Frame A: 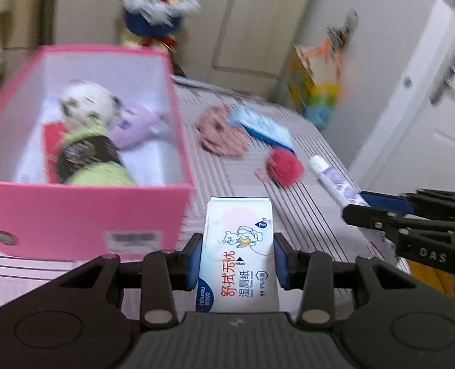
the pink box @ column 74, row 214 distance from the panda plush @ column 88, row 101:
6.5 inches.
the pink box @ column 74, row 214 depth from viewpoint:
7.2 inches.
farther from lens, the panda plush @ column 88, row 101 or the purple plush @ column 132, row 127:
The purple plush.
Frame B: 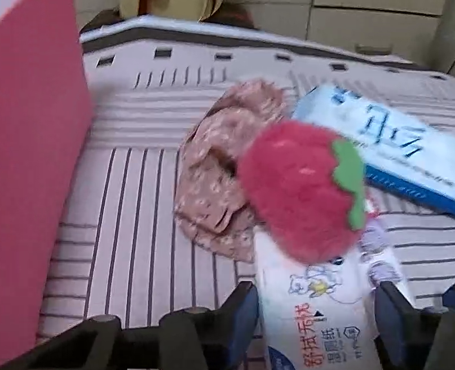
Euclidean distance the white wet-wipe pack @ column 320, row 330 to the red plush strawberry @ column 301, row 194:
2.1 inches.
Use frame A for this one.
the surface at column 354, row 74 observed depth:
31.1 inches.
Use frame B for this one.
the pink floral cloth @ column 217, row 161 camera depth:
8.0 inches.
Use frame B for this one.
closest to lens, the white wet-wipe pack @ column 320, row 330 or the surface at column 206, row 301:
The white wet-wipe pack @ column 320, row 330.
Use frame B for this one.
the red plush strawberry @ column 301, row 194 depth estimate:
6.3 inches.
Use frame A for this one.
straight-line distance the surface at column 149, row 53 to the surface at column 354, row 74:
28.3 inches.
